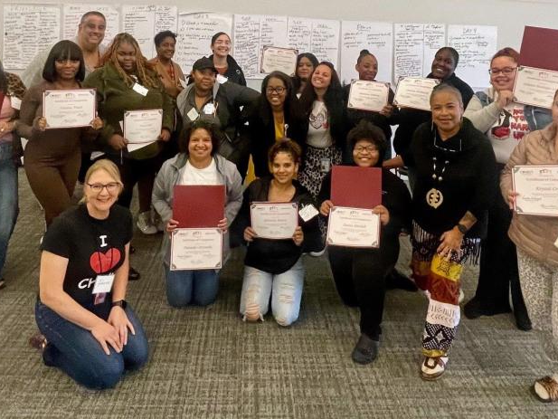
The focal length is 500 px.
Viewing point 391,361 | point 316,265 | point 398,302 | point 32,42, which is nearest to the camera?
point 391,361

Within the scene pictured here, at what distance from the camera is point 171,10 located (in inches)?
229

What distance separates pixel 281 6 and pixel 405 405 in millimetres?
4873

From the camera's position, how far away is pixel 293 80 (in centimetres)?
378

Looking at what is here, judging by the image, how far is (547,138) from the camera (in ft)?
7.22

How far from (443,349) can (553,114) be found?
4.03 ft

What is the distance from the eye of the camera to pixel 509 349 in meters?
2.82

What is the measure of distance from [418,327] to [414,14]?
4.38m

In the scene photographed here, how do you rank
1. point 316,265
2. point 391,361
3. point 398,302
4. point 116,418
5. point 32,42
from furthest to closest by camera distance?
1. point 32,42
2. point 316,265
3. point 398,302
4. point 391,361
5. point 116,418

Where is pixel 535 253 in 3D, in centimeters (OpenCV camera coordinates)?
(112, 19, 220)

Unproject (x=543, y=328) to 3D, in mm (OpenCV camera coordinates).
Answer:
(1219, 549, 2323)

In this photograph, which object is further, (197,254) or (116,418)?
(197,254)

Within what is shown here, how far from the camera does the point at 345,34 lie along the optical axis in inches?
237

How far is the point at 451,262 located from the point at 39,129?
99.5 inches

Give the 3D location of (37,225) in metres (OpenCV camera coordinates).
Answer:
(-2.19, 0.15, 4.57)

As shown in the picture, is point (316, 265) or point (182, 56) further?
point (182, 56)

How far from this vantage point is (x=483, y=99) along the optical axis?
3.00m

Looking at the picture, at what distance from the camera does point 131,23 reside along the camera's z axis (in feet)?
19.0

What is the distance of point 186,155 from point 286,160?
0.64 m

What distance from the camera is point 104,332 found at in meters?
2.35

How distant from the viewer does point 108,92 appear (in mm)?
3542

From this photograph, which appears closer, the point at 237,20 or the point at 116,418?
the point at 116,418

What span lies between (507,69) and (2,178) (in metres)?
3.11
